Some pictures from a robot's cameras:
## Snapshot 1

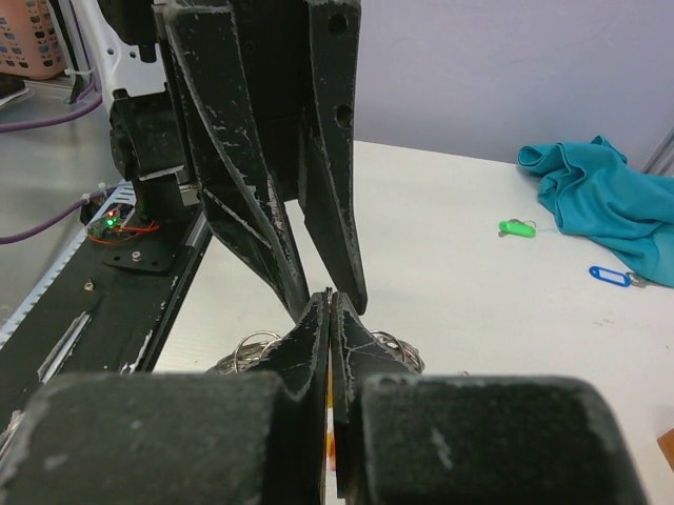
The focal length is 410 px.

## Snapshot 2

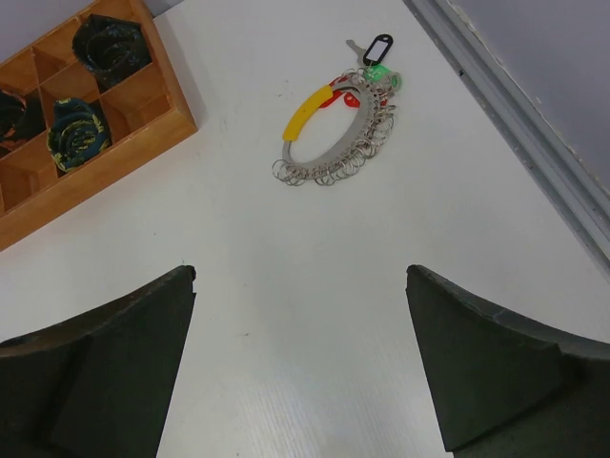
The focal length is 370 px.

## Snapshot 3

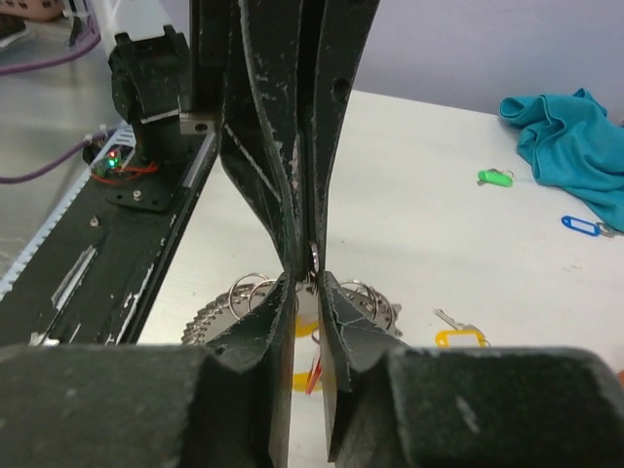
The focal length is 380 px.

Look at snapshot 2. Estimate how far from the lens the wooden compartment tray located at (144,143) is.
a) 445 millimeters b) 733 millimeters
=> a) 445 millimeters
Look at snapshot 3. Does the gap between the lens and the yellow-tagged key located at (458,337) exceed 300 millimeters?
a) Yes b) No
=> a) Yes
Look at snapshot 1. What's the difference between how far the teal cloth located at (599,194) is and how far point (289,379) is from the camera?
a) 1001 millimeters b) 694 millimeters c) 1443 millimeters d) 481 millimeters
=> d) 481 millimeters
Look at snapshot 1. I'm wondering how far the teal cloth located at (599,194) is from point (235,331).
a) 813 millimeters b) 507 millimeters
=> b) 507 millimeters
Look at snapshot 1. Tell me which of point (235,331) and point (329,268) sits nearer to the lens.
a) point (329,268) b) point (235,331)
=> a) point (329,268)
